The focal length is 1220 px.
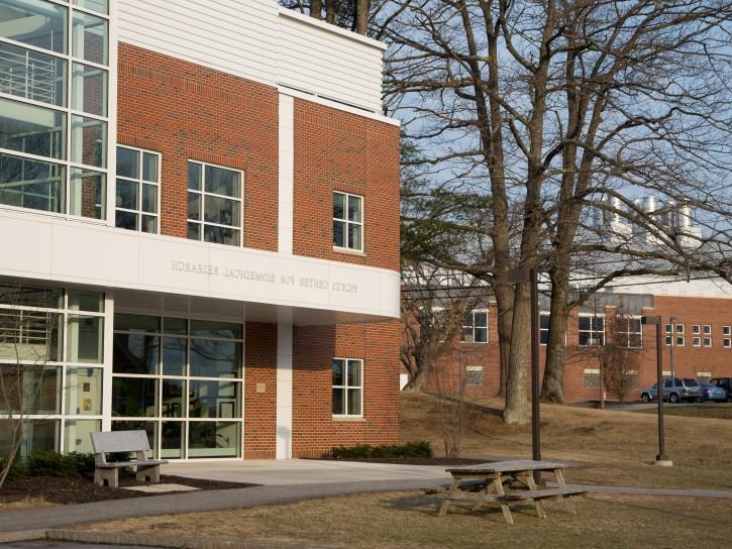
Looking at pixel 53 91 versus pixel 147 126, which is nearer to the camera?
pixel 53 91

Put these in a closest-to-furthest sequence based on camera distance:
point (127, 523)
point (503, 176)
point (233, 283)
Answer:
point (127, 523)
point (233, 283)
point (503, 176)

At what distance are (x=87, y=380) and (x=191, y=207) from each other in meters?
6.00

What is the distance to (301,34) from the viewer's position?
30.3 metres

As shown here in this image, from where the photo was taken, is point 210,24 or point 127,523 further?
point 210,24

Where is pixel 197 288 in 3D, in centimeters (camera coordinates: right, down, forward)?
(-336, 27, 2419)

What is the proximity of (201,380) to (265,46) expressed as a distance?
26.4ft

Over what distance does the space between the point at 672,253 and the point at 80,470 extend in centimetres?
2233

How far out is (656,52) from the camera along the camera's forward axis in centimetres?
3664

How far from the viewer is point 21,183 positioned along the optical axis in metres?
20.7

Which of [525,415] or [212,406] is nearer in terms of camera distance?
[212,406]

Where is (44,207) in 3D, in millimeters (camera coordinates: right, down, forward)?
(-5616, -1175, 21128)

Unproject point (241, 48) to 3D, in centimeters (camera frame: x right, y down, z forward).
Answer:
(-289, -525, 2823)

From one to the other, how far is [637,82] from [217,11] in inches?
575

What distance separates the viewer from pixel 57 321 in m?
21.5

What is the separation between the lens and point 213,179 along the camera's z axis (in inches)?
1076

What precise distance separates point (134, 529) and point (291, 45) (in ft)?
58.1

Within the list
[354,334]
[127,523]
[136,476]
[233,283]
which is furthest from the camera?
[354,334]

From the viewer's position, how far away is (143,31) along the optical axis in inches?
1023

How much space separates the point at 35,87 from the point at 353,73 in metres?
12.3

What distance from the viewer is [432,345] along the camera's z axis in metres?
61.8

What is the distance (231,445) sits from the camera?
28.5 m

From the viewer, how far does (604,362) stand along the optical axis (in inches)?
3087
